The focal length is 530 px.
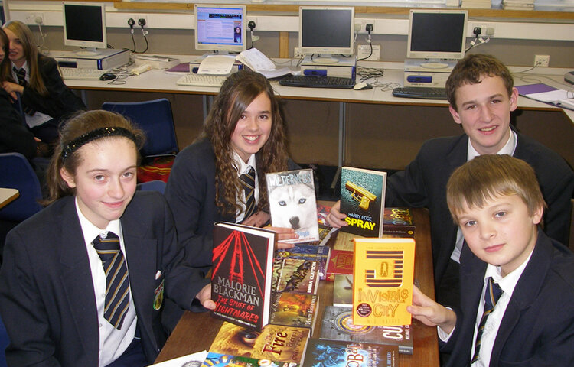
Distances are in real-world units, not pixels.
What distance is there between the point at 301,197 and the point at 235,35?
2824mm

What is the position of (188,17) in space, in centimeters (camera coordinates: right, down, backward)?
(-86, -145, -458)

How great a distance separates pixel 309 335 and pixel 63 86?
307 cm

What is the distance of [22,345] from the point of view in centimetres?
135

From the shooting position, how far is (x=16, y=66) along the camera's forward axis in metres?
3.89

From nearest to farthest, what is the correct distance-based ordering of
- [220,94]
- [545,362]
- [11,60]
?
[545,362]
[220,94]
[11,60]

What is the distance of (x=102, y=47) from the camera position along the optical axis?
432cm

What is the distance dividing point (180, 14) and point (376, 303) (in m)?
3.91

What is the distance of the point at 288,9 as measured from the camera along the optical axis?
4.37 meters

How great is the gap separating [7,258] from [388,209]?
1.31 meters

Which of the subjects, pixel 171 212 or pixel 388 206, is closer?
pixel 171 212

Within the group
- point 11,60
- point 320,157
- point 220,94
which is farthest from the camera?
point 320,157

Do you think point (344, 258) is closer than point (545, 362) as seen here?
No

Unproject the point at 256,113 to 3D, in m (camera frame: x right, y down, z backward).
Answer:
(-0.12, -0.26, -1.97)

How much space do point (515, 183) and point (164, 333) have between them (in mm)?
1163

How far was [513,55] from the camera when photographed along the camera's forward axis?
13.9 feet

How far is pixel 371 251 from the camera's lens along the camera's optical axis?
1.29m

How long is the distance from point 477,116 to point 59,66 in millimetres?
3367

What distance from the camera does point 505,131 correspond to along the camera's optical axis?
1.97 meters

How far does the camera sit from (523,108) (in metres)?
3.36

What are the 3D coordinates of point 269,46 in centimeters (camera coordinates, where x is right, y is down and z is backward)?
(-15, -119, -457)

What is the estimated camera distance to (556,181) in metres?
1.90
